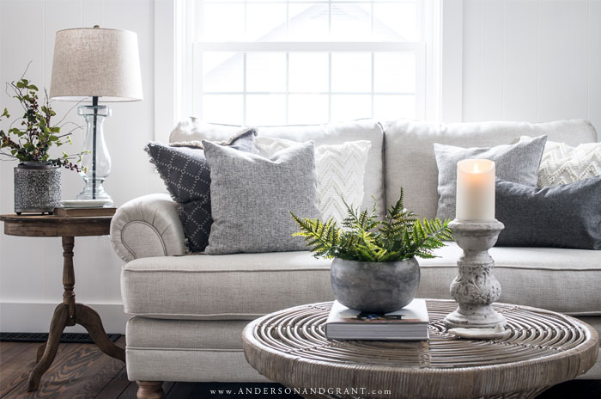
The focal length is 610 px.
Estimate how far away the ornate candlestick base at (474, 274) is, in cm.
122.4
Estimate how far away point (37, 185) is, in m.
2.500
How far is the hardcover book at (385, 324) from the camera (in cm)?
113.9
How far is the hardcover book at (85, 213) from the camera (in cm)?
240.2
